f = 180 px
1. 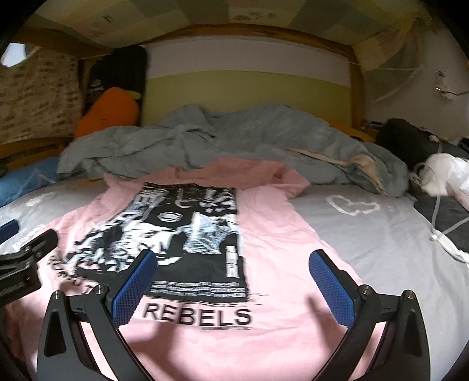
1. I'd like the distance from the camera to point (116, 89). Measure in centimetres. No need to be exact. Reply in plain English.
Depth: 84 centimetres.
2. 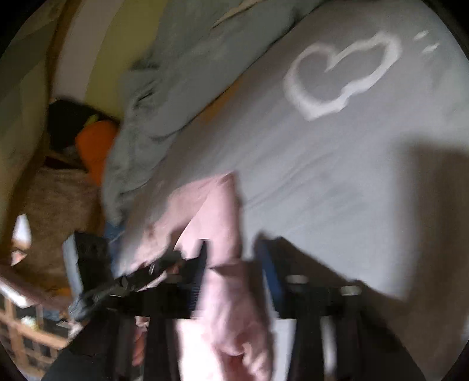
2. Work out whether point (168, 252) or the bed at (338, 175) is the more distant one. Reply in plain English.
Point (168, 252).
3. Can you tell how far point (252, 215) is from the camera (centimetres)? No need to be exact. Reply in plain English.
Maybe 15 centimetres.
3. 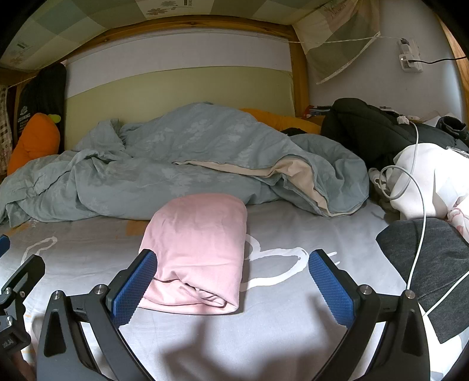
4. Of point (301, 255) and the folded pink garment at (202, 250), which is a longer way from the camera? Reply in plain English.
It would be point (301, 255).
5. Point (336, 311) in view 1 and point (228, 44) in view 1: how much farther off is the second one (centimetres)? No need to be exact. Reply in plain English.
Point (228, 44) in view 1 is farther by 84 centimetres.
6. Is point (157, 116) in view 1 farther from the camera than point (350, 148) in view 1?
Yes.
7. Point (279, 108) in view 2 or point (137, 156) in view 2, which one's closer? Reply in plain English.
Closer: point (279, 108) in view 2
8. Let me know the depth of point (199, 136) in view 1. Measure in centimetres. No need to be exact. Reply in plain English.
Depth: 64 centimetres.
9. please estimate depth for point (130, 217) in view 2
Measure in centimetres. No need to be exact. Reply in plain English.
Roughly 70 centimetres.
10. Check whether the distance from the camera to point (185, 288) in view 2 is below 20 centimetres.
Yes.
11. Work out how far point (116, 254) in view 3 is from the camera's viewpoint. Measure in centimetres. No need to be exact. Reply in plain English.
Close to 24 centimetres.
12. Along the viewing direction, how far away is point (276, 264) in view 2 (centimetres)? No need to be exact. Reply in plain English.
Its depth is about 9 centimetres.
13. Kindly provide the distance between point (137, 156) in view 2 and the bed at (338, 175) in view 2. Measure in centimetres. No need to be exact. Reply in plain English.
66 centimetres or so.
